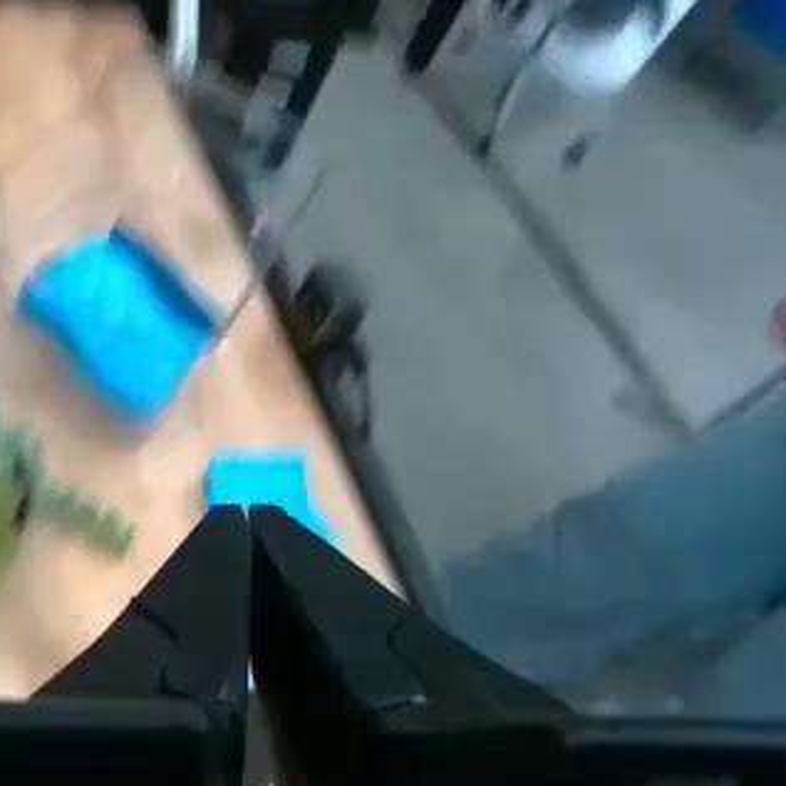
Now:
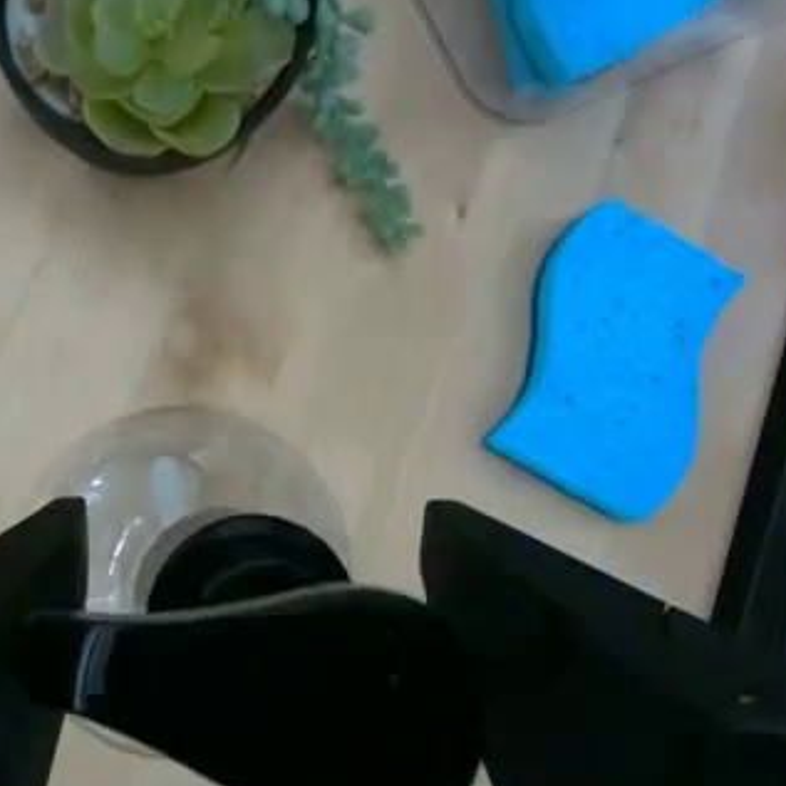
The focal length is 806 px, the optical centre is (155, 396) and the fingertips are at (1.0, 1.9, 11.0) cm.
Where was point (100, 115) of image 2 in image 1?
out of view
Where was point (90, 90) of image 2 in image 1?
out of view
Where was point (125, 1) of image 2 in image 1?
out of view
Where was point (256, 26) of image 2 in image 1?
out of view
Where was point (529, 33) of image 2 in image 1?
[119, 396]
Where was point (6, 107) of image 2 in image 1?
out of view
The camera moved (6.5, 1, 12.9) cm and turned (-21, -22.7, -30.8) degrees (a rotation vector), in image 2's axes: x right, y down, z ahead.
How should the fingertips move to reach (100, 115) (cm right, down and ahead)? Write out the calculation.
Match in image 1: out of view, so can't triangulate
Estimated depth: about 23.3 cm
Right of the camera = (x - centre x) * depth / focal length = (100 - 155) * 23.3 / 806 = -1.6 cm
Down from the camera = (y - centre y) * depth / focal length = (115 - 396) * 23.3 / 806 = -8.1 cm
From the fingertips = (right, down, depth) - fingertips = (-1.6, -8.1, 23.3) - (1.0, 1.9, 11.0) = (-2.6, -10.0, 12.3) cm
Is that point where the fingertips would close? no
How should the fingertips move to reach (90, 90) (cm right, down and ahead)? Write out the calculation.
Match in image 1: out of view, so can't triangulate
Estimated depth: about 22.8 cm
Right of the camera = (x - centre x) * depth / focal length = (90 - 155) * 22.8 / 806 = -1.8 cm
Down from the camera = (y - centre y) * depth / focal length = (90 - 396) * 22.8 / 806 = -8.7 cm
From the fingertips = (right, down, depth) - fingertips = (-1.8, -8.7, 22.8) - (1.0, 1.9, 11.0) = (-2.8, -10.6, 11.8) cm
Is that point where the fingertips would close? no
